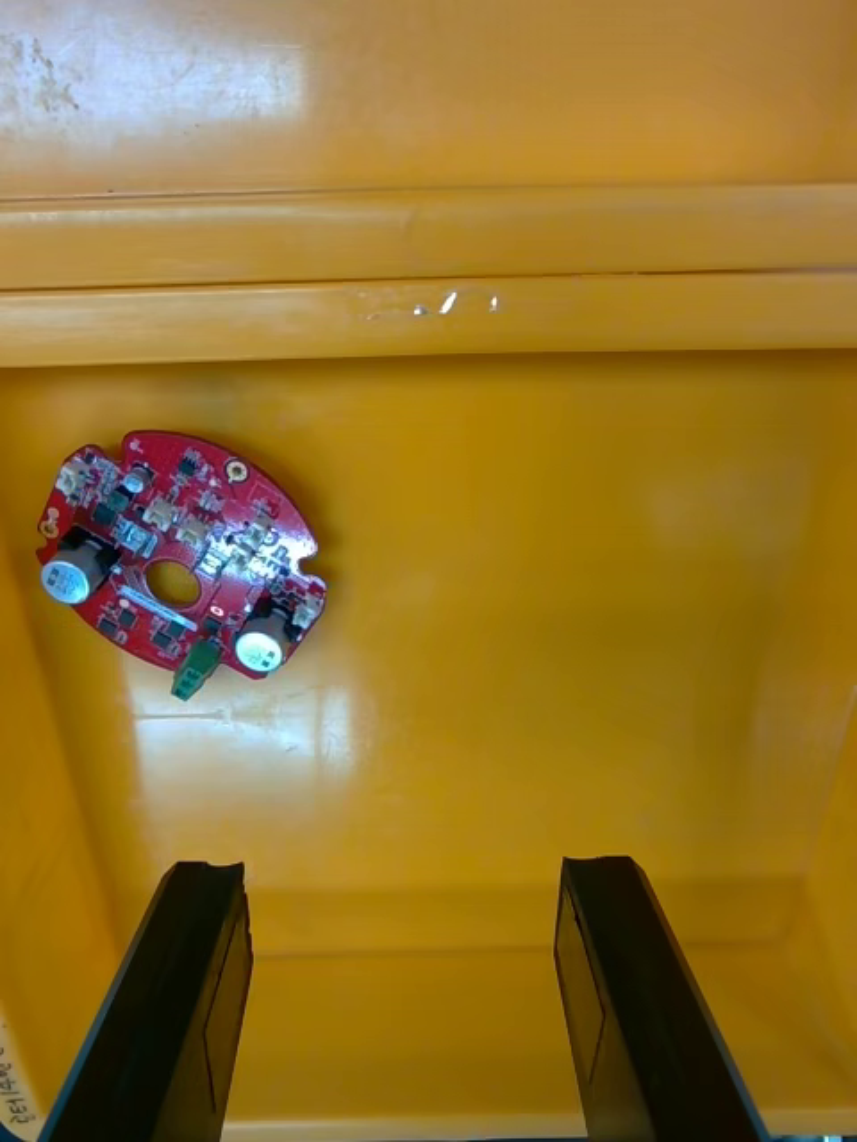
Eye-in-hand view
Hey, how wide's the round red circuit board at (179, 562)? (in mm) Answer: Best guess: 90mm.
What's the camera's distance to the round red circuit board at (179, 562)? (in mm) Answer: Maybe 224mm.
